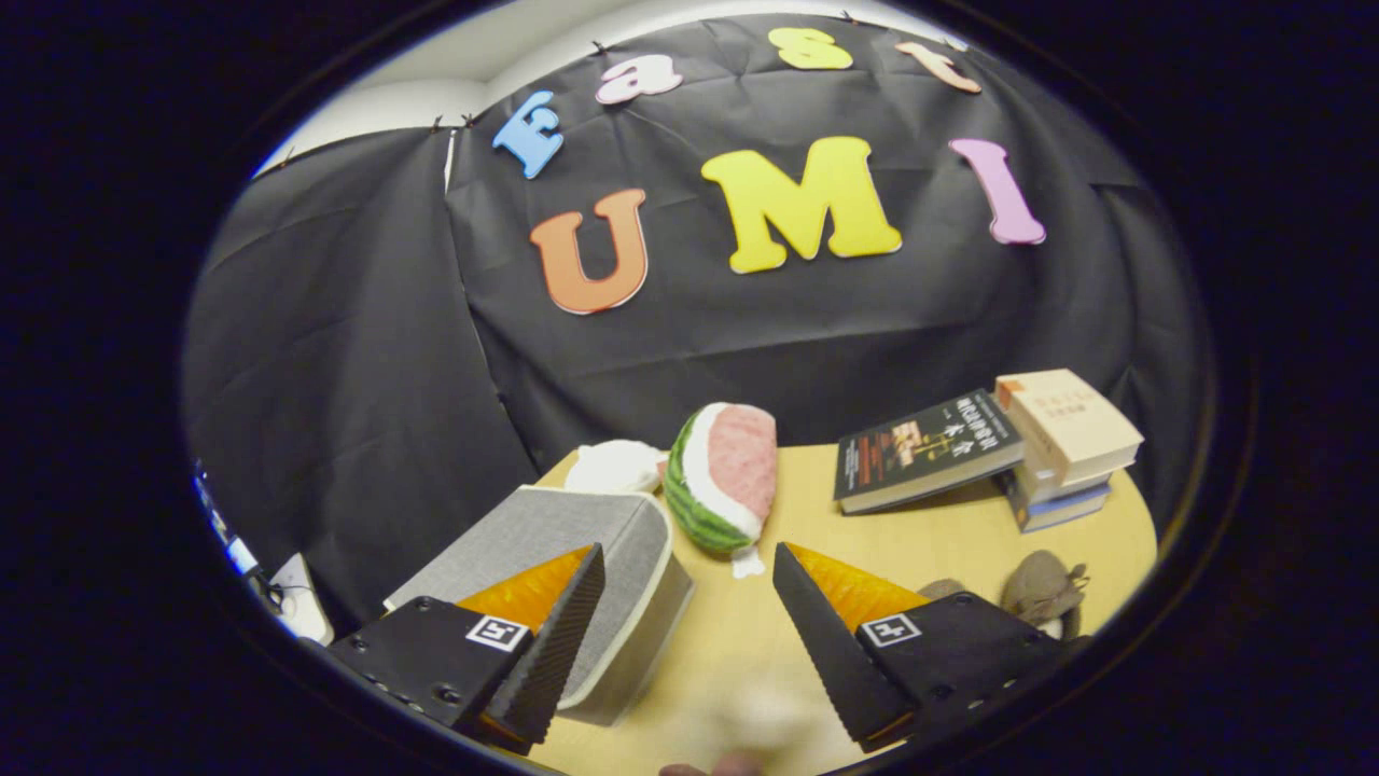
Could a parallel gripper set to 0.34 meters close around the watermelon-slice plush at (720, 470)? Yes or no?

Yes.

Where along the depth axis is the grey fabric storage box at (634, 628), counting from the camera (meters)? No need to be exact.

~0.24 meters.

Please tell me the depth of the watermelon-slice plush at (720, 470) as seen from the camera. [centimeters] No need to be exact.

~42 centimeters.

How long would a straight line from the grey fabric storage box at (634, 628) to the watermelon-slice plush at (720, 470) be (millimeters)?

~242 millimeters.

